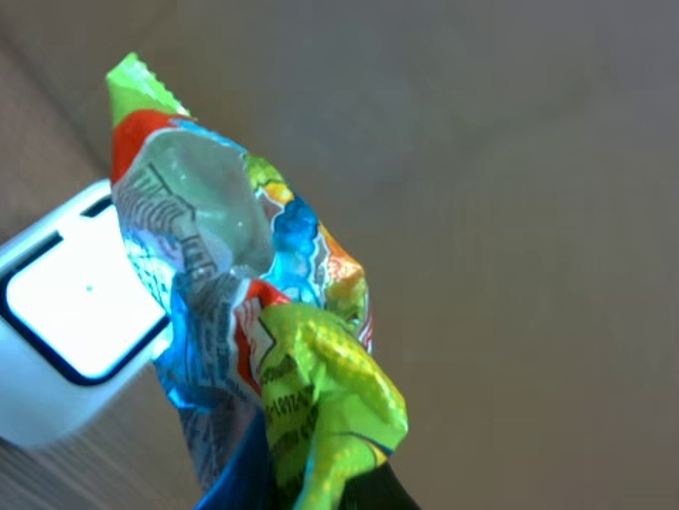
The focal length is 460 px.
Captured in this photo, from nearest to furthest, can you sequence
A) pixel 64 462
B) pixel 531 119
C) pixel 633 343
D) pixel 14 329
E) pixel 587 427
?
pixel 14 329
pixel 531 119
pixel 64 462
pixel 633 343
pixel 587 427

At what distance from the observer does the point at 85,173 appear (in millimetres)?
311

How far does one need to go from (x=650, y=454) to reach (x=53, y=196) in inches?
16.68

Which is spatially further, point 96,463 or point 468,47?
point 96,463

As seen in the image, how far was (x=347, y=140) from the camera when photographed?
0.854 ft

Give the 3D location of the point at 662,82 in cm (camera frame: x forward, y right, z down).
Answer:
(20.2, 13.6, -7.3)

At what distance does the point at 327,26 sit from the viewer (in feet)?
0.753

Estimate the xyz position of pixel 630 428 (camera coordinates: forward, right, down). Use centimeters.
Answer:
(30.3, 18.4, 11.0)

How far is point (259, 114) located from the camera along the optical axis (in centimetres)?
26.9

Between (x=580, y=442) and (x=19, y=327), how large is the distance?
13.71 inches

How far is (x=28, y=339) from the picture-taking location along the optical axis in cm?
20.1

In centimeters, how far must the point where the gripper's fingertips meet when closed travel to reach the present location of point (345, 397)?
2.3

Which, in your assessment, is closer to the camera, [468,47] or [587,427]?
[468,47]

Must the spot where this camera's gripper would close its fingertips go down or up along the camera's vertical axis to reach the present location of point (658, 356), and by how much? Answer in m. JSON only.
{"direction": "down", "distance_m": 0.023}

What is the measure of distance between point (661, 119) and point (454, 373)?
196 millimetres

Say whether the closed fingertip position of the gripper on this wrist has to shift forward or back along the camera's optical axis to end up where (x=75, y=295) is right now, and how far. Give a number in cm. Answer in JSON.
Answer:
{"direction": "forward", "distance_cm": 12.0}

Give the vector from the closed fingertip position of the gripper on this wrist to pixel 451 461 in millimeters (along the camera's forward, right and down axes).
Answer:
(290, 99, 135)

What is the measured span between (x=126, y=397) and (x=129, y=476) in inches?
1.89

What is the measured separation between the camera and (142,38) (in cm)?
26.7

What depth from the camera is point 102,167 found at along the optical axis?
32.4cm

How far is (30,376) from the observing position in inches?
7.94

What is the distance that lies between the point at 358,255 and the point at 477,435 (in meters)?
0.174

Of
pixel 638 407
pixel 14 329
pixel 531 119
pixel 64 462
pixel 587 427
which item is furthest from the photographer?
pixel 587 427

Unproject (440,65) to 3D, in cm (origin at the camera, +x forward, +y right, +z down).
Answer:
(22.4, 4.8, -9.1)

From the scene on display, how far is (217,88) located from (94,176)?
121 millimetres

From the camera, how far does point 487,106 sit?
0.745 feet
